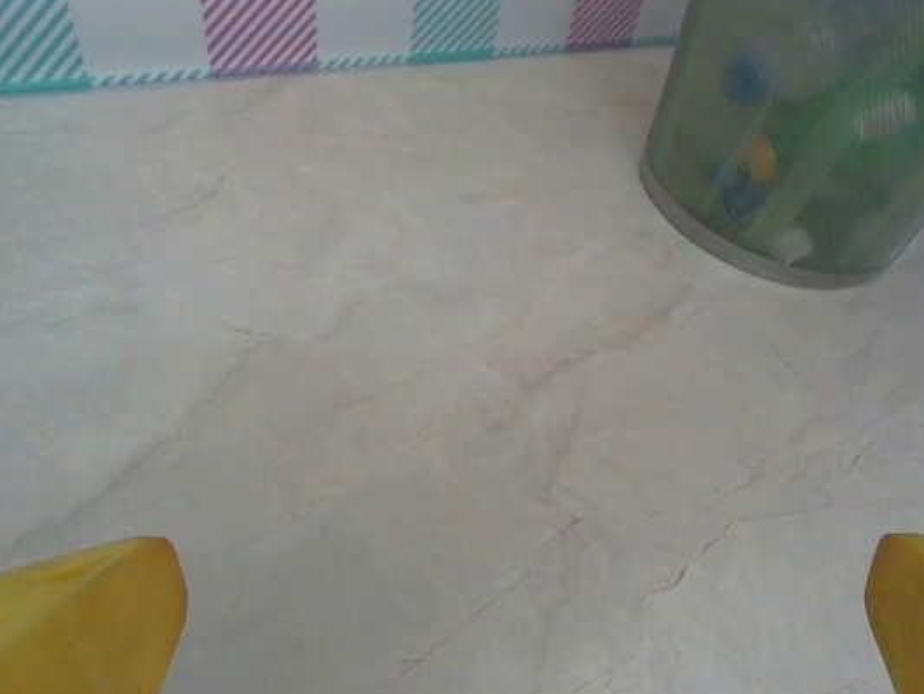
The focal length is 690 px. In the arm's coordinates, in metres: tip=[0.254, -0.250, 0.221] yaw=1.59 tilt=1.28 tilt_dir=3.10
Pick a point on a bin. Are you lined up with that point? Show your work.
Bin: pixel (848, 72)
Going straight down, the gripper lands: below the image
Error right in the image ~ 0.194 m
Error up in the image ~ 0.326 m
Image right, in the arm's axes = (cos(yaw), sin(yaw)) = (cos(1.59), sin(1.59)) = (-0.019, 1.000)
Image up, in the arm's axes = (-sin(yaw), cos(yaw)) = (-1.000, -0.019)
Move = error right * image right + error up * image up = 0.194 * (-0.019, 1.000) + 0.326 * (-1.000, -0.019) = (-0.330, 0.188) m
Target = tip + move = (0.254, -0.250) + (-0.330, 0.188) = (-0.076, -0.062) m
Length of the move = sqrt((-0.330)**2 + 0.188**2) = 0.380 m
Lined up (within 0.02 m)? 0.380 >= 0.02, so no
